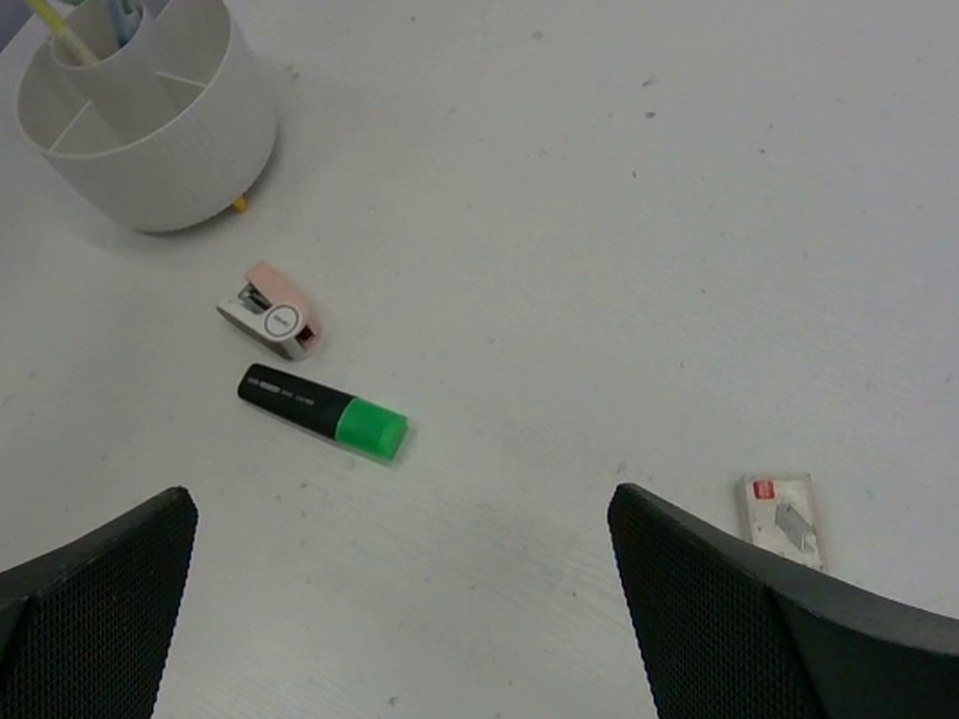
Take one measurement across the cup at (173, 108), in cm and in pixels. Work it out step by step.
Real span ≈ 16.3 cm
Edge pixels: (27, 67), (275, 137)
Span in the image = √((275 − 27)² + (137 − 67)²) = 258 px
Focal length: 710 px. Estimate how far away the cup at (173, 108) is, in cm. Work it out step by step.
Distance from the camera = focal length × real span / span in the image = 710 × 16.3 / 258 = 44.9 cm
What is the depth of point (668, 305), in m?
0.39
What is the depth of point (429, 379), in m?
0.40
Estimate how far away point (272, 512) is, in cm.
39.0
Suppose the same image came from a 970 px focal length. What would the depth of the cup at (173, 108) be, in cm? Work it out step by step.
Distance from the camera = focal length × real span / span in the image = 970 × 16.3 / 258 = 61.3 cm
